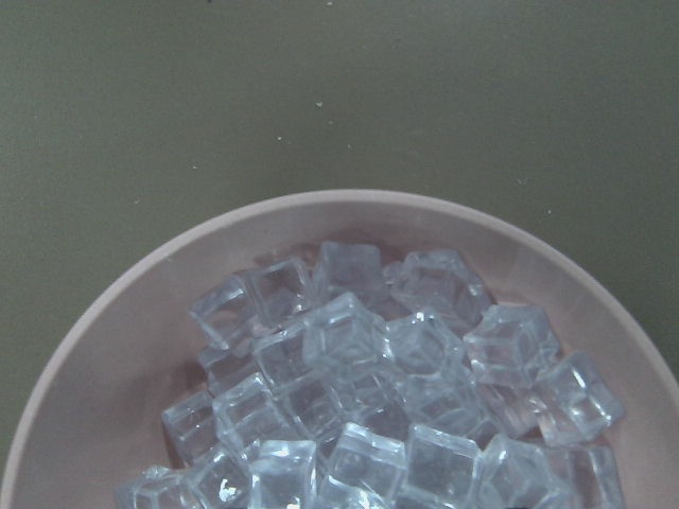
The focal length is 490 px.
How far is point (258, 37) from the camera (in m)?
0.24
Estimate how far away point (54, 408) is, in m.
0.14
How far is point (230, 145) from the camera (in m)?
0.24
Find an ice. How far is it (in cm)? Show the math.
Pixel: (283, 469)
Endpoints: (251, 474), (315, 474)
Size in the image = 315 - 251 = 64 px
True size ≈ 2.2 cm
Depth = focal length × true size / size in the image = 490 × 2.2 / 64 = 16.8 cm
